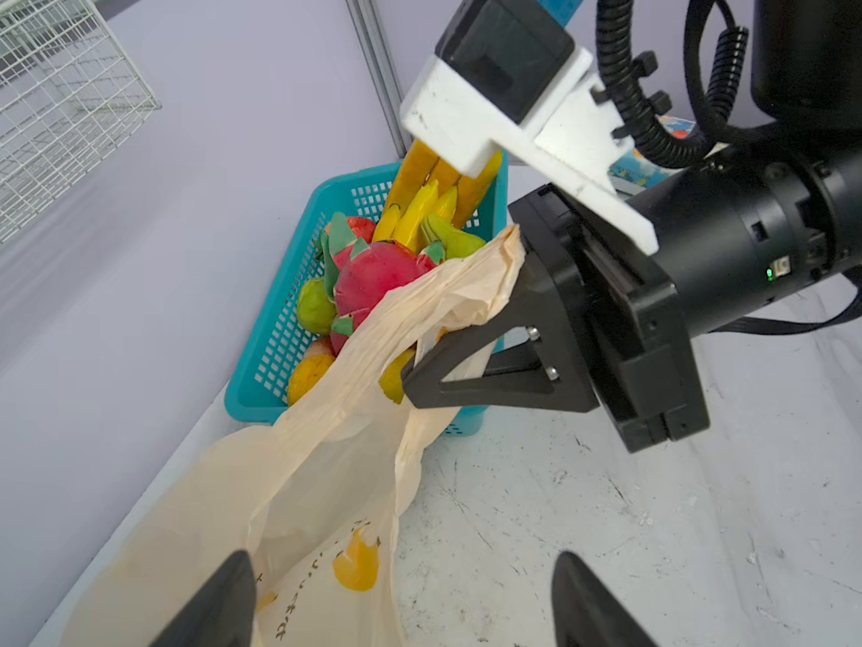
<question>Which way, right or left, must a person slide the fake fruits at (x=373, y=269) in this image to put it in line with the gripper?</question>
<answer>Right.</answer>
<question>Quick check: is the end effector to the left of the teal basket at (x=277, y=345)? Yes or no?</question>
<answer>No.</answer>
